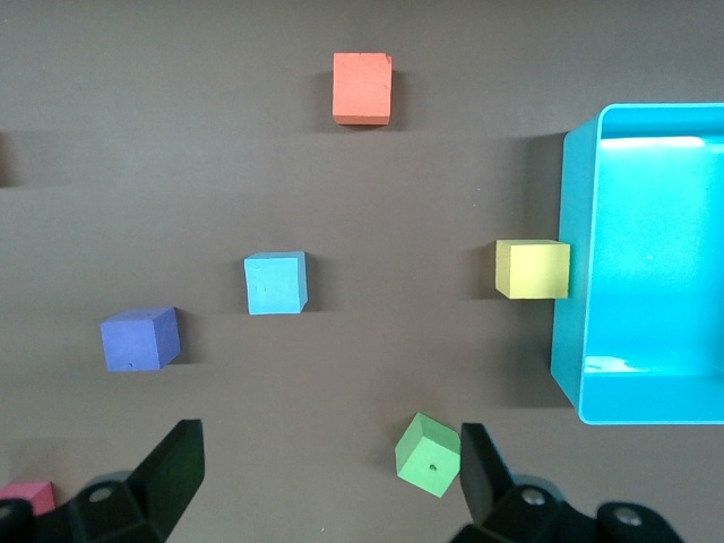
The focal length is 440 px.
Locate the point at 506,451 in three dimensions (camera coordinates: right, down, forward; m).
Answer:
(0.187, 0.236, 0.576)

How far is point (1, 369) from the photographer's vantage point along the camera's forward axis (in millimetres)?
570

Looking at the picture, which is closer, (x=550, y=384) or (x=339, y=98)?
(x=339, y=98)

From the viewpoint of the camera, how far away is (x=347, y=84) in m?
0.45

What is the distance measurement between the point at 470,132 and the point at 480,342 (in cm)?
25.5

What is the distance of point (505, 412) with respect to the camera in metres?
0.57

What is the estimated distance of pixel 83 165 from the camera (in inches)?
20.58

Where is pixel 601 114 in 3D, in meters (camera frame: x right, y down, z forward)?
(0.223, -0.149, 0.409)

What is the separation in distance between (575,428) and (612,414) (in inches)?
4.74

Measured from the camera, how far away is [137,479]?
0.373 ft

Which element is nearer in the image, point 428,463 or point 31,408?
point 428,463

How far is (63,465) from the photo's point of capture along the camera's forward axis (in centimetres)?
59.2

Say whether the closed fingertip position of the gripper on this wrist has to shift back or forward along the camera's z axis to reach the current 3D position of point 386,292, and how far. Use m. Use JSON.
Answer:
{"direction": "forward", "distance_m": 0.379}

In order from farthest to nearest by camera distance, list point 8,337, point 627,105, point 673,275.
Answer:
point 8,337
point 673,275
point 627,105

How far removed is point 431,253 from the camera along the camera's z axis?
0.53 meters

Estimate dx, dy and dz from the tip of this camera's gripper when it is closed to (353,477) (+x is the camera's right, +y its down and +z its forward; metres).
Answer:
(-0.004, 0.216, 0.423)

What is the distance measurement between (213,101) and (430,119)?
0.25 meters

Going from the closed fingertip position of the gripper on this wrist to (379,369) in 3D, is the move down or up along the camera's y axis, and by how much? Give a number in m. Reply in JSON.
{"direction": "down", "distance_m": 0.063}

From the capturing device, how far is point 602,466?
57.7 centimetres

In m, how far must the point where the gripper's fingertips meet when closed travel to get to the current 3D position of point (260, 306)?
0.34

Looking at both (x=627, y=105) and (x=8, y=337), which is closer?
(x=627, y=105)

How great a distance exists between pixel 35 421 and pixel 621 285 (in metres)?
0.78

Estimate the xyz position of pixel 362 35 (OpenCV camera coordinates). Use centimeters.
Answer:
(-0.3, -26.9, 49.2)

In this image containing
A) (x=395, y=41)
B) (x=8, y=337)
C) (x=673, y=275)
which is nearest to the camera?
(x=395, y=41)

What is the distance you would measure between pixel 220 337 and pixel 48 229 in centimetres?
24.9

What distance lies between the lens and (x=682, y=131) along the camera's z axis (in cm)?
48.8

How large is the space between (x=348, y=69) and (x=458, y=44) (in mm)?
141
